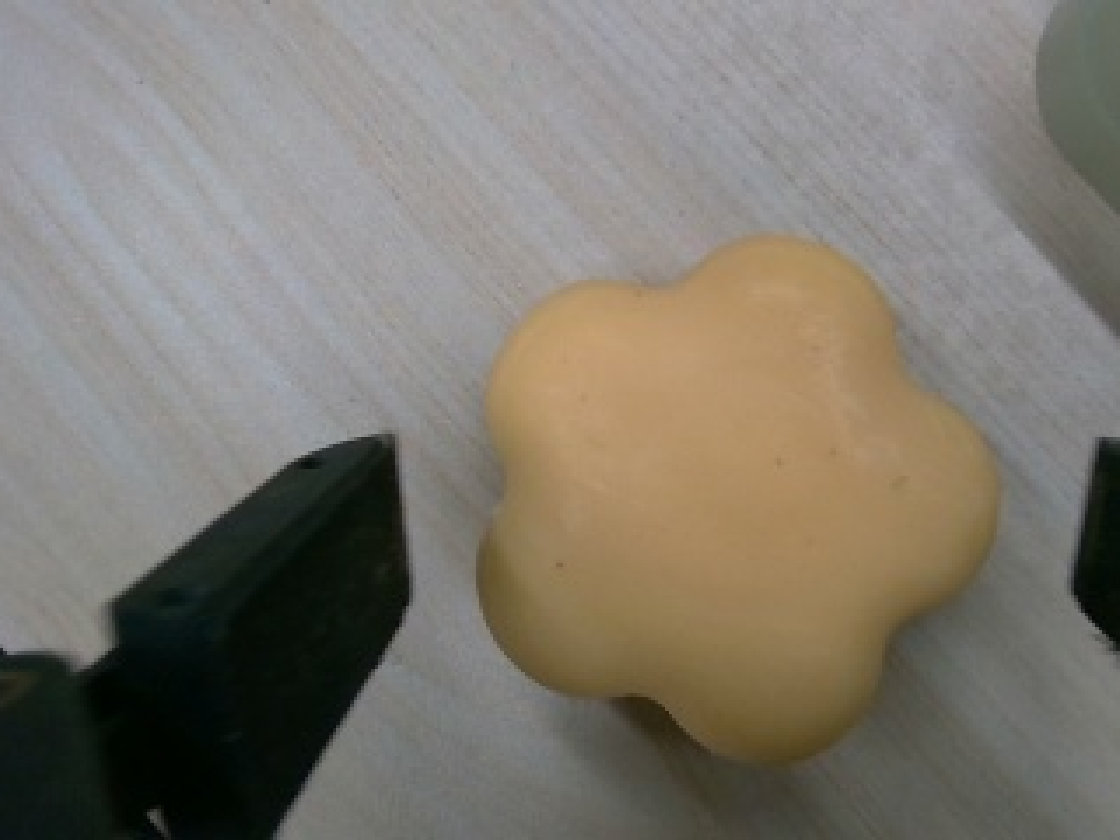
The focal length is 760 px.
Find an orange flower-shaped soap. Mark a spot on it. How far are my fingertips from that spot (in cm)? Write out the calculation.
Where the fingertips would meet: pixel (734, 463), depth ≈ 11.2 cm
Orange flower-shaped soap: pixel (733, 491), depth ≈ 8.8 cm
Ahead = object depth - fingertip depth = 8.8 - 11.2 = -2.4 cm
Right of the fingertips ≈ -0.2 cm
Down from the fingertips ≈ 0.2 cm
Total distance = √(ahead² + right² + down²) = √((-2.4)² + (-0.2)² + 0.2²) = 2.4 cm
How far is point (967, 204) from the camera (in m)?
0.121
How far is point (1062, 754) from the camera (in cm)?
12.0
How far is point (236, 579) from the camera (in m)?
0.061
